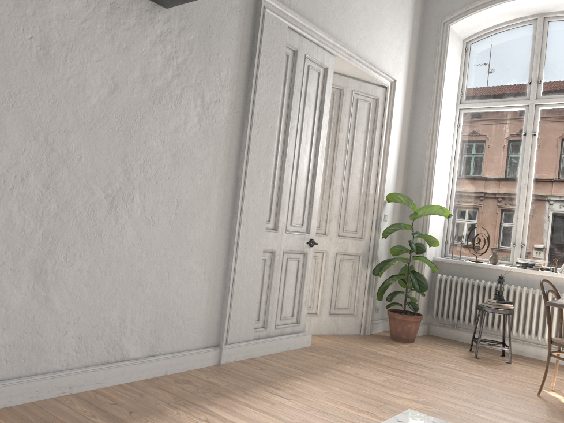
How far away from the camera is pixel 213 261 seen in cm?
385

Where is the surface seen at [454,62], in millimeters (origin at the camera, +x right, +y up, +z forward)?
(2133, 1851, 6354)

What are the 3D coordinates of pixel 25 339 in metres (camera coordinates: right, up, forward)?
(-1.40, -0.70, 2.78)

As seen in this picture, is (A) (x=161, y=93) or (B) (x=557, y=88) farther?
(B) (x=557, y=88)

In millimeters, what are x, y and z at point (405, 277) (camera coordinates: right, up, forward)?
(1423, -767, 5916)

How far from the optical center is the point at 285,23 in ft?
14.2

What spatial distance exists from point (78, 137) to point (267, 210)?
69.9 inches

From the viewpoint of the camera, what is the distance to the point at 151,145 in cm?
335

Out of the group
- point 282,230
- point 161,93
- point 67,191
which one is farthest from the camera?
point 282,230

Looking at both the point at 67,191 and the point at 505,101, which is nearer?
the point at 67,191

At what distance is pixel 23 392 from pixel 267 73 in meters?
2.86

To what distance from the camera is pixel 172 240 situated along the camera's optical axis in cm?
353

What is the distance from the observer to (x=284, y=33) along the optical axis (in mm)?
4329

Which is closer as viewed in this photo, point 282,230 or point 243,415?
point 243,415

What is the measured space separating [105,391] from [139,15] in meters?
2.33

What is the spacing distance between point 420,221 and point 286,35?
2.91m

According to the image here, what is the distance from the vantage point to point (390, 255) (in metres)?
6.18

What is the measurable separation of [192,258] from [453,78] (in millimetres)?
4352

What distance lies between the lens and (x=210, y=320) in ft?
12.7

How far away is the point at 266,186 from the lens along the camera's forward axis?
428 cm

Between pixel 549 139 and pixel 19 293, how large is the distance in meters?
5.59

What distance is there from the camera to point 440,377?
4307 millimetres

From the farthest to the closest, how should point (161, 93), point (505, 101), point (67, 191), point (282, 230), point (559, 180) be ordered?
point (505, 101)
point (559, 180)
point (282, 230)
point (161, 93)
point (67, 191)
